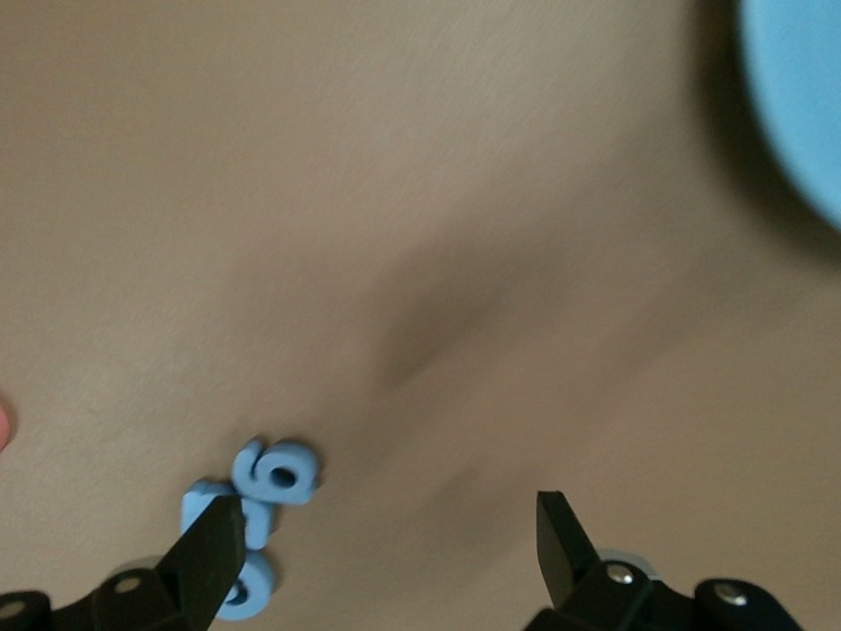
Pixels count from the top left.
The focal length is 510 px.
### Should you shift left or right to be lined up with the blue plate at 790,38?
In this image, the blue plate at 790,38 sits on the gripper's right.

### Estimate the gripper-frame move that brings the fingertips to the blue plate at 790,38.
The hand-frame displacement from the fingertips to the blue plate at 790,38 is 14.0 cm to the right, 15.5 cm up and 3.1 cm forward.

